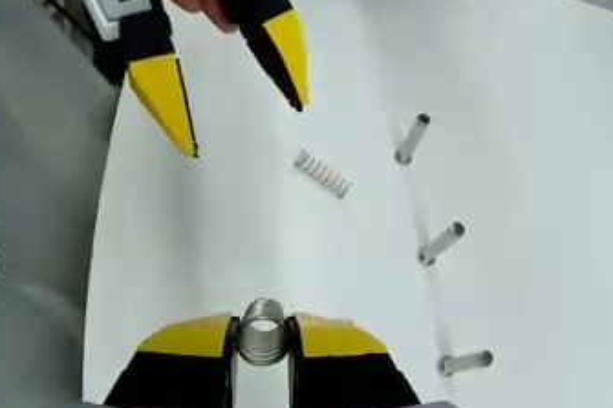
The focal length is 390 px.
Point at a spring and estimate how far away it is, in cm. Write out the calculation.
Location: (310, 167)
Edges: (297, 158), (346, 190)
Apparent size = sqrt((346 - 297)^2 + (190 - 158)^2) = 59 px
Physical size: about 4.9 cm
Depth = focal length * physical size / apparent size = 390 * 4.9 / 59 = 32.4 cm
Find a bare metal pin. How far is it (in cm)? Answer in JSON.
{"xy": [405, 154], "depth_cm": 31.9}
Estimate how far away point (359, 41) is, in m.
0.42
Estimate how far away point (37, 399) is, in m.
0.24
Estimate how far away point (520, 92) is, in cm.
38.5
